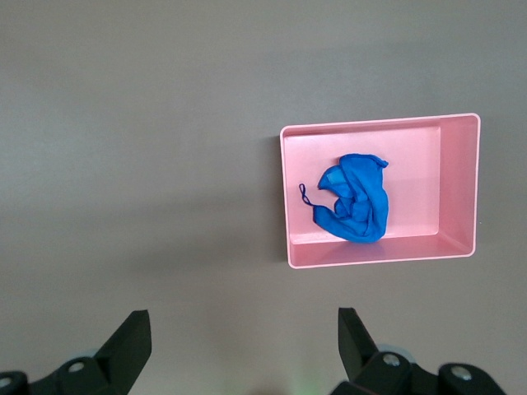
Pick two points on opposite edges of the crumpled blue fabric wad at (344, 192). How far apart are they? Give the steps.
True size ~ 16.2 cm
Edge pixels: (344, 155), (344, 239)
Size in pixels = 239 - 155 = 84 px
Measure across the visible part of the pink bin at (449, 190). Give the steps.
True size ~ 33.4 cm
Edge pixels: (284, 197), (477, 184)
Size in pixels = sqrt((477 - 284)**2 + (197 - 184)**2) = 193 px
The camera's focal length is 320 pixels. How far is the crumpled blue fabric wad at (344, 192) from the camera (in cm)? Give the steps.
Depth = focal length * true size / size in pixels = 320 * 16.2 / 84 = 61.7 cm
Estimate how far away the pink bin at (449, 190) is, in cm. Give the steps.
Depth = focal length * true size / size in pixels = 320 * 33.4 / 193 = 55.4 cm
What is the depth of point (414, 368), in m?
0.105
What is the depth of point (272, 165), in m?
0.622
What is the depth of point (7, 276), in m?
0.669
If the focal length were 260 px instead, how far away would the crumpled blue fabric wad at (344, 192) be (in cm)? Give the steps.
Depth = focal length * true size / size in pixels = 260 * 16.2 / 84 = 50.1 cm
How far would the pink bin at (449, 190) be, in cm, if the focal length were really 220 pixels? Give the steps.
Depth = focal length * true size / size in pixels = 220 * 33.4 / 193 = 38.1 cm
